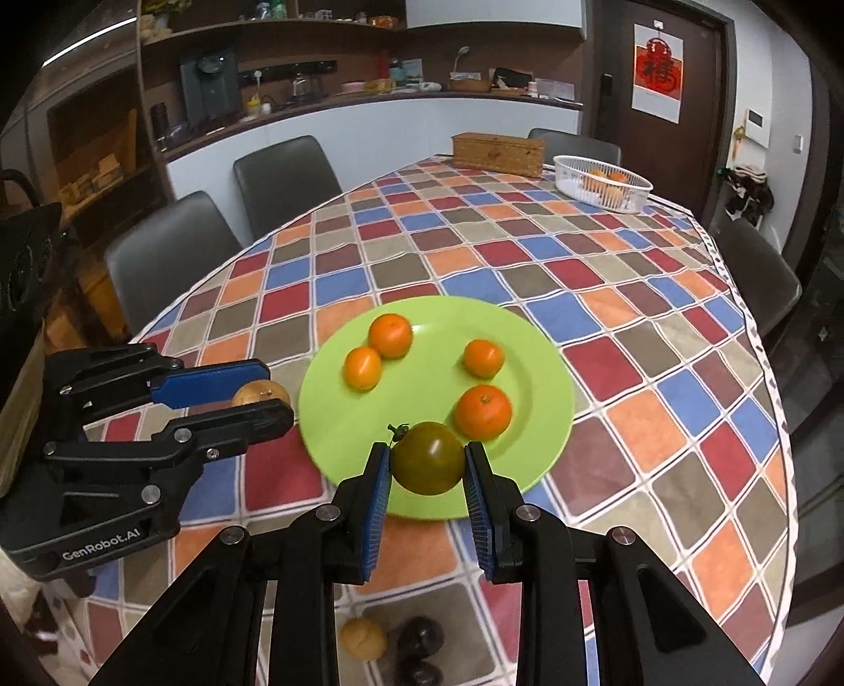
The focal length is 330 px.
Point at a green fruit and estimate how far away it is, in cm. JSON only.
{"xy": [426, 460], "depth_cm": 10.7}
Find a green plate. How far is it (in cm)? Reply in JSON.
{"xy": [341, 422], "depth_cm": 24.0}
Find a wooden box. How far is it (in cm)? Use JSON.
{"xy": [476, 151], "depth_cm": 75.2}
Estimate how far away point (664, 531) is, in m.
0.169
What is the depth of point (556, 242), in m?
0.459
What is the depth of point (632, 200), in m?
0.552
